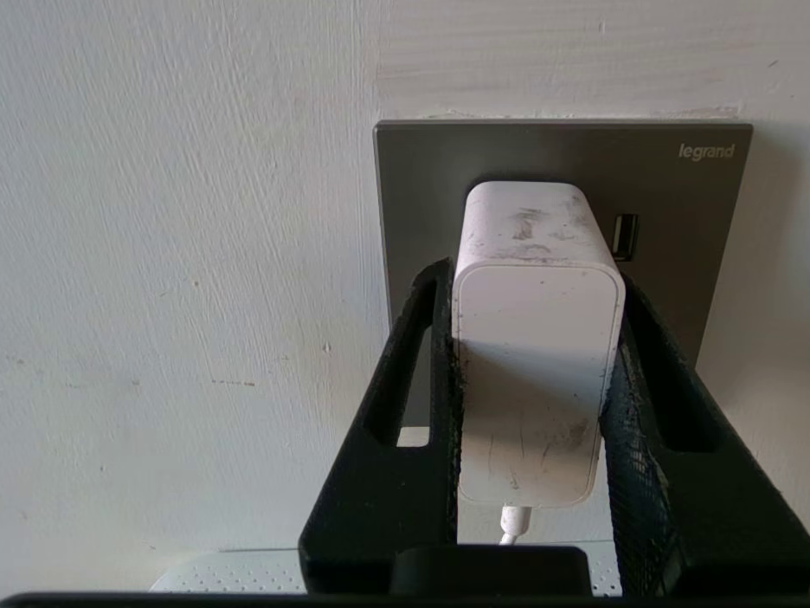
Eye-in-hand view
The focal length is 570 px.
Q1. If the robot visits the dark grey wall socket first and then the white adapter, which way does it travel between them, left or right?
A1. left

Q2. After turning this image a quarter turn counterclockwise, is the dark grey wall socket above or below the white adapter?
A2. above

